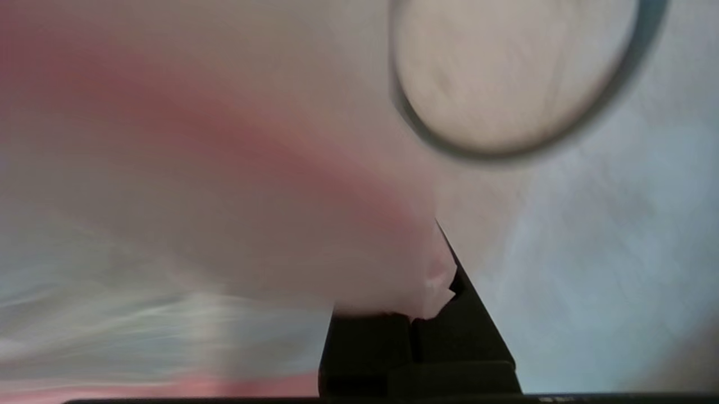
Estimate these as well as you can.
Any idea how far the surface at (542, 100) is from the surface at (488, 187)? (in m) Reply in plain English.
The vector from the surface at (542, 100) to the surface at (488, 187) has a length of 0.11m.
Estimate the distance from the camera to the surface at (513, 225). (in m) Reply in plain English.
In this image, the depth of the surface at (513, 225) is roughly 0.44m.
i need the depth for the surface at (338, 102)
(in m) Reply in plain English.
From where the picture was taken, the surface at (338, 102) is about 0.34m away.
Give the depth of the surface at (540, 144) relative to the camera. (in m) Reply in plain English.
In this image, the depth of the surface at (540, 144) is roughly 0.38m.
How far from the camera would you say the surface at (637, 46) is? (in m) Reply in plain English.
Relative to the camera, the surface at (637, 46) sits at a depth of 0.33m.
